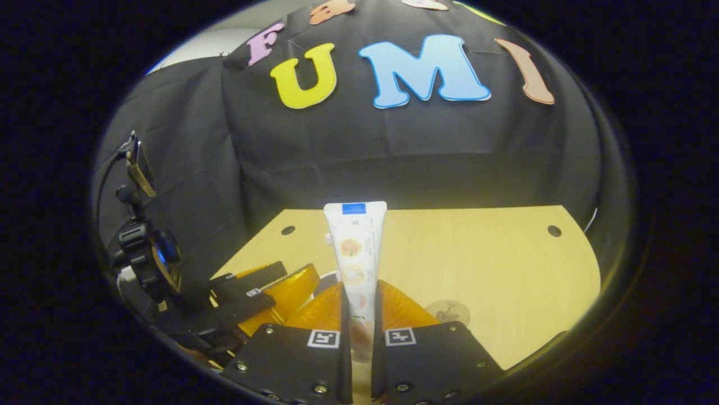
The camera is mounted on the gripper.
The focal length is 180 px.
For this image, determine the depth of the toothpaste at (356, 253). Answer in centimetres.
About 11.0 centimetres
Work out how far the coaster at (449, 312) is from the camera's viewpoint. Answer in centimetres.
About 23.8 centimetres
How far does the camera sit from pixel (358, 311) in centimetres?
About 12.0 centimetres
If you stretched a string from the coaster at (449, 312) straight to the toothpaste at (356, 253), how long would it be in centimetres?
About 27.0 centimetres
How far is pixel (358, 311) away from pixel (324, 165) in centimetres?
About 63.5 centimetres
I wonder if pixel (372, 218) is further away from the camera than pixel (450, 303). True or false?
False
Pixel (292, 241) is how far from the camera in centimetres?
About 52.6 centimetres
